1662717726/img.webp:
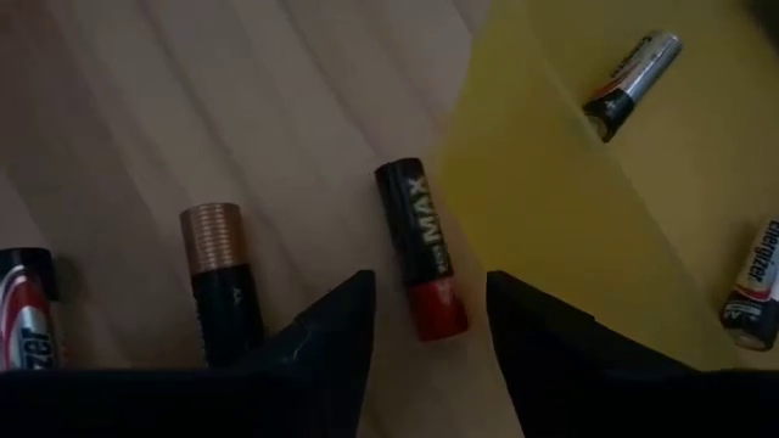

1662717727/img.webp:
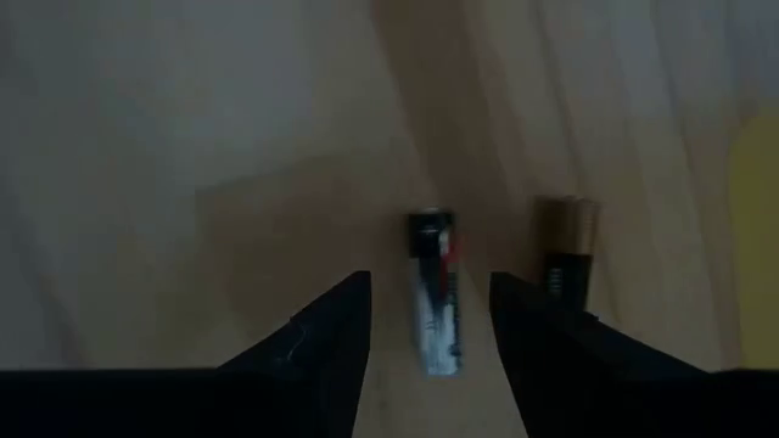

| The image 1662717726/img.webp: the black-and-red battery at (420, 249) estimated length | 5 cm |
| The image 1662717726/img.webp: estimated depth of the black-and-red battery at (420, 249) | 10 cm |
